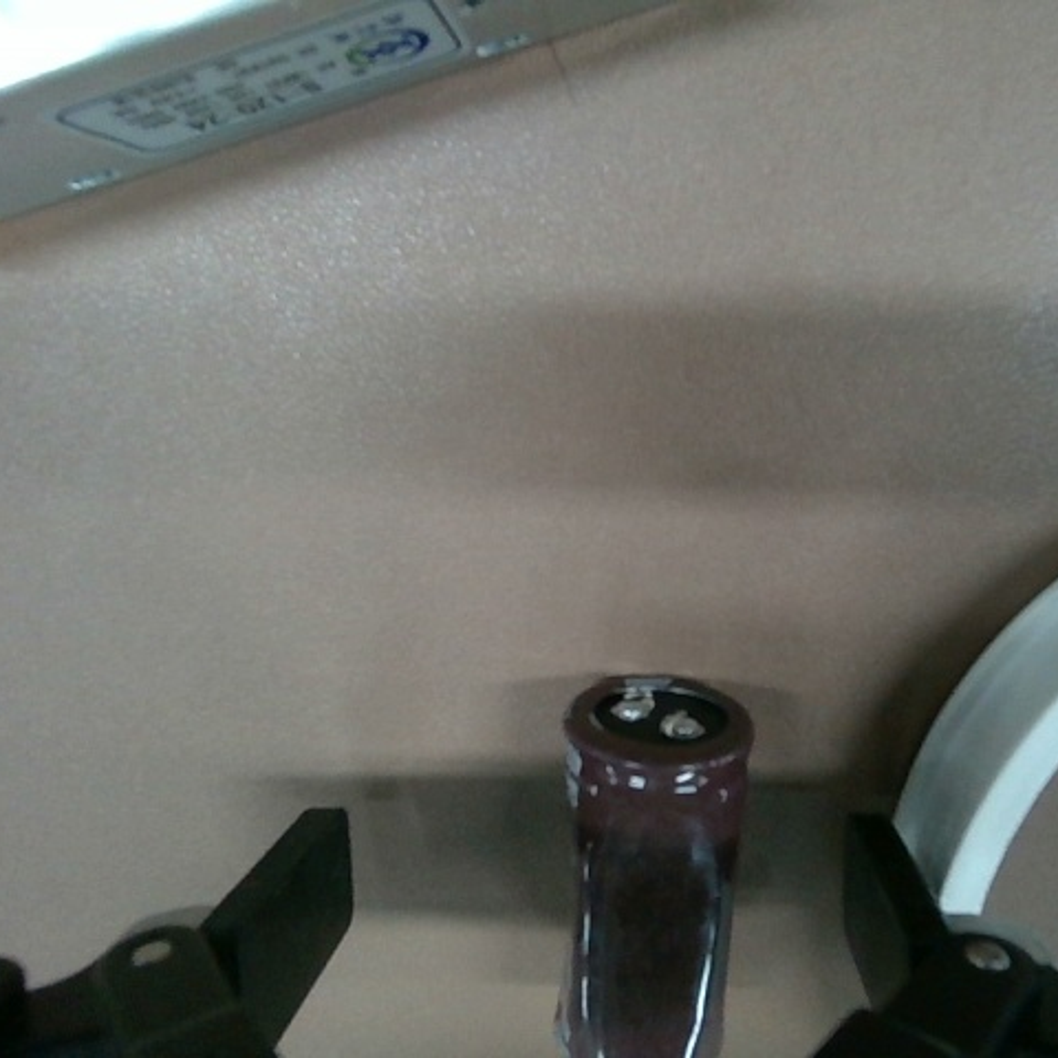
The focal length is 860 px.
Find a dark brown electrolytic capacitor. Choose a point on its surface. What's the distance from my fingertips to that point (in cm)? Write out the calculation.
Where the fingertips would meet: at (597, 861), depth ≈ 16.4 cm
Dark brown electrolytic capacitor: at (660, 743), depth ≈ 12.6 cm
Ahead = object depth - fingertip depth = 12.6 - 16.4 = -3.8 cm
Right of the fingertips ≈ 1.2 cm
Down from the fingertips ≈ -3.2 cm
Distance = √(ahead² + right² + down²) = √((-3.8)² + 1.2² + (-3.2)²) = 5.1 cm
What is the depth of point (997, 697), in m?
0.137
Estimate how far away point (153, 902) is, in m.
0.158
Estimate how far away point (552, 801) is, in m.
0.154
